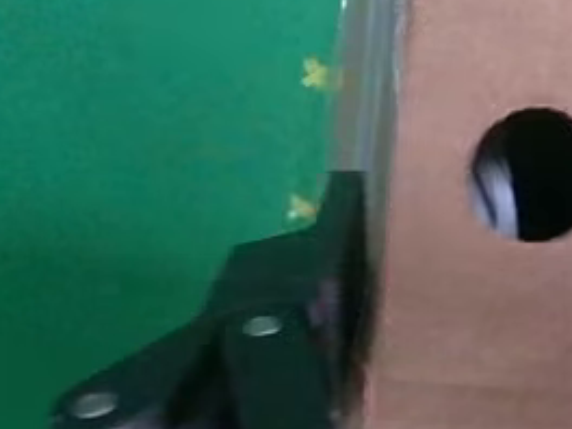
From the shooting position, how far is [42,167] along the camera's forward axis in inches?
14.59

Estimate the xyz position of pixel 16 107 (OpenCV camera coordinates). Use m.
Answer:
(-0.096, -0.040, 0.370)

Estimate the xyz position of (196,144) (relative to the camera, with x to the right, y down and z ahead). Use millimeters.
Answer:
(-32, -27, 366)

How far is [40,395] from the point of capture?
1.239ft

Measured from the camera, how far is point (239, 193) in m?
0.366

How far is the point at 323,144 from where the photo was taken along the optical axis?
14.26 inches

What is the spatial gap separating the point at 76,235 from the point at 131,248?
0.79 inches

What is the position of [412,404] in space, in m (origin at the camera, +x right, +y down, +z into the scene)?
(0.018, 0.026, 0.132)

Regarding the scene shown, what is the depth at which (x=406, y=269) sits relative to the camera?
0.431 ft

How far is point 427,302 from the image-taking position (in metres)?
0.131

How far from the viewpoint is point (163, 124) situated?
36.6 cm

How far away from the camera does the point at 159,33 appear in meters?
0.364

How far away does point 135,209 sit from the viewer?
370 millimetres
